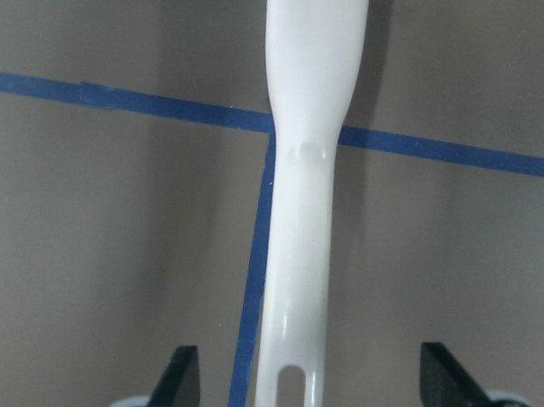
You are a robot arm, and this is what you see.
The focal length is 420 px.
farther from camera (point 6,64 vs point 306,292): point 6,64
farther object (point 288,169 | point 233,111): point 233,111
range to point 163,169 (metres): 0.218
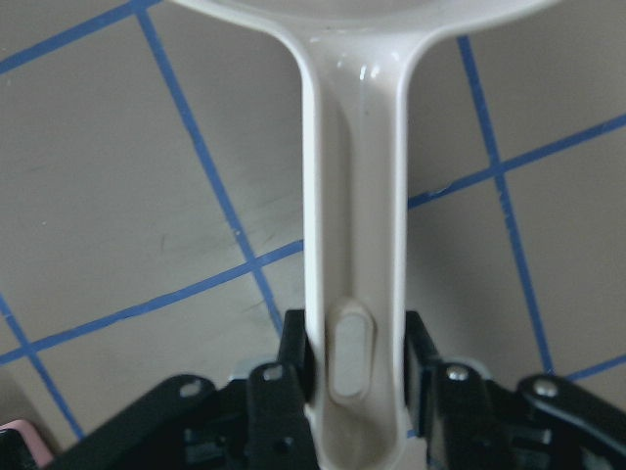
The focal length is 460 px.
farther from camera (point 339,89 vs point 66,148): point 66,148
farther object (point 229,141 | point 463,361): point 229,141
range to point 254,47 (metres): 0.378
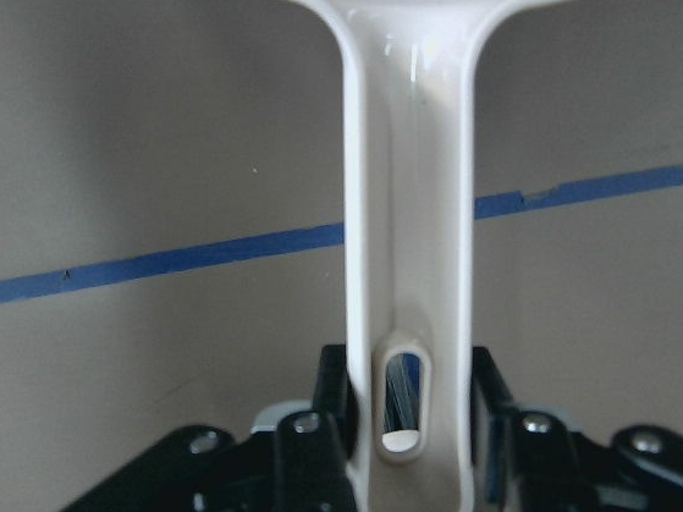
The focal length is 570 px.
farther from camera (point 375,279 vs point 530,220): point 530,220
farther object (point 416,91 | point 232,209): point 232,209
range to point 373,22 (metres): 0.154
